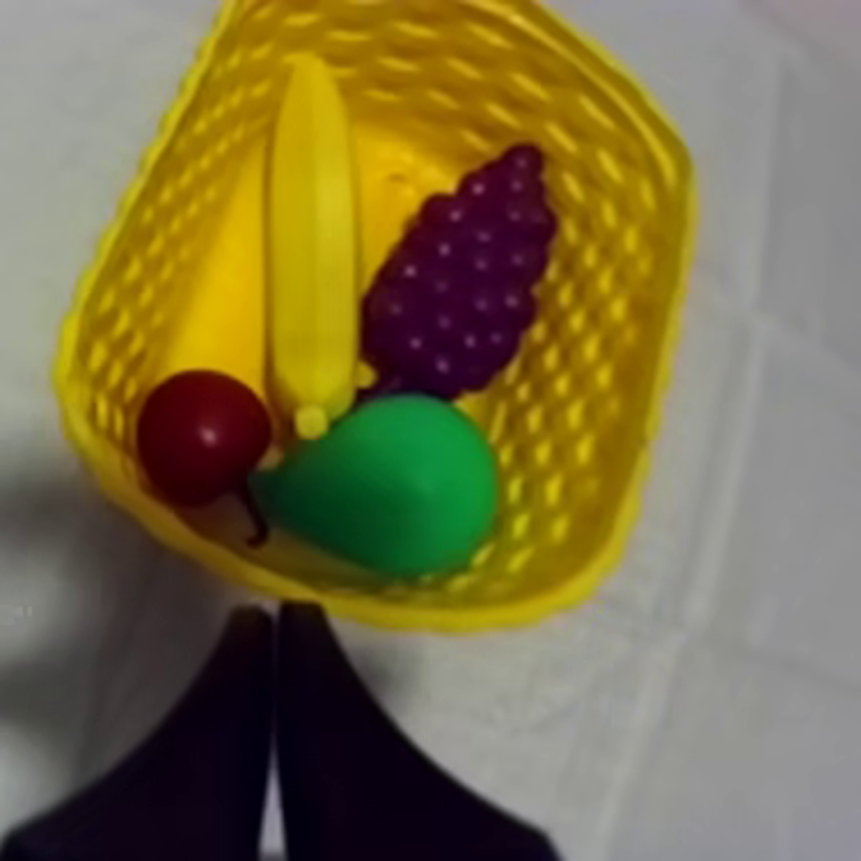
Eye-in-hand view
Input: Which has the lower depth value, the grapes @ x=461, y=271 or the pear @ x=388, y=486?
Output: The pear.
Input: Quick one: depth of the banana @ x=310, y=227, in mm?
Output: 325 mm.
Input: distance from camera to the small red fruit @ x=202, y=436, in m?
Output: 0.285 m.
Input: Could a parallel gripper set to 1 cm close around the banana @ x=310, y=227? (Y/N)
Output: N.
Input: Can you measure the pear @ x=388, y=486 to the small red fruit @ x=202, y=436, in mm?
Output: 61 mm.
